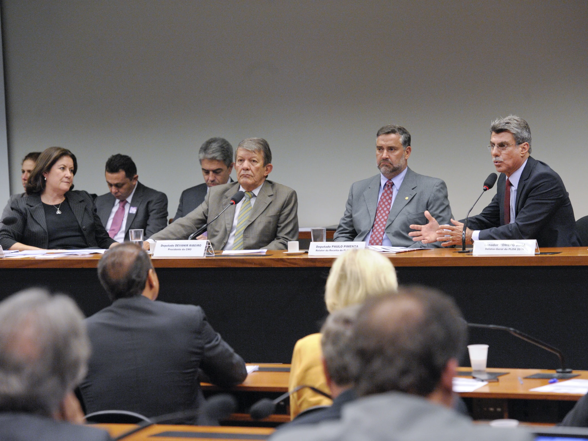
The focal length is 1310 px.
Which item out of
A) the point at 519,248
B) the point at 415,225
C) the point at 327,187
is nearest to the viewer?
the point at 519,248

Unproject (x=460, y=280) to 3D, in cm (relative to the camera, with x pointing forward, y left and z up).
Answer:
(582, -74, -27)

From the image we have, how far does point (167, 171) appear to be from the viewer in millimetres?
11416

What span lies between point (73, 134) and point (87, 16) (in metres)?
1.07

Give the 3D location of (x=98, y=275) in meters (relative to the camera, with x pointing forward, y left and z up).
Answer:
(4.10, 0.61, -0.17)

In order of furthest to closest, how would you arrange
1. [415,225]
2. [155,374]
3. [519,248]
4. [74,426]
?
1. [415,225]
2. [519,248]
3. [155,374]
4. [74,426]

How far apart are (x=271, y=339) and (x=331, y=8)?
16.4 feet

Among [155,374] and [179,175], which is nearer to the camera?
[155,374]

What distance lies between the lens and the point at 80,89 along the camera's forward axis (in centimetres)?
1168

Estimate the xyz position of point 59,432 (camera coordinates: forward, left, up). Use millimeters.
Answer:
(1877, 337, -304)

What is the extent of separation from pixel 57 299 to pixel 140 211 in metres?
7.81

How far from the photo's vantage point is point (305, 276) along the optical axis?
618cm

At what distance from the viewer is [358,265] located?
3476 millimetres

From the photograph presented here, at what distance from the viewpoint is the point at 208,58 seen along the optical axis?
11189 millimetres

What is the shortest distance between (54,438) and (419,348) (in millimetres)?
544

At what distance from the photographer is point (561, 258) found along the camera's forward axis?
5.54m

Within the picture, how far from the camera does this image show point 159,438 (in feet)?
9.36

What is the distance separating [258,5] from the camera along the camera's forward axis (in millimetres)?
10907

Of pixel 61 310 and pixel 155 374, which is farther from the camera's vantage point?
pixel 155 374

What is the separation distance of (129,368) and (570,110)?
6.91 metres

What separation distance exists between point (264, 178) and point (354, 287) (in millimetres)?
4820

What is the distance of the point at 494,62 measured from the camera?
10208mm
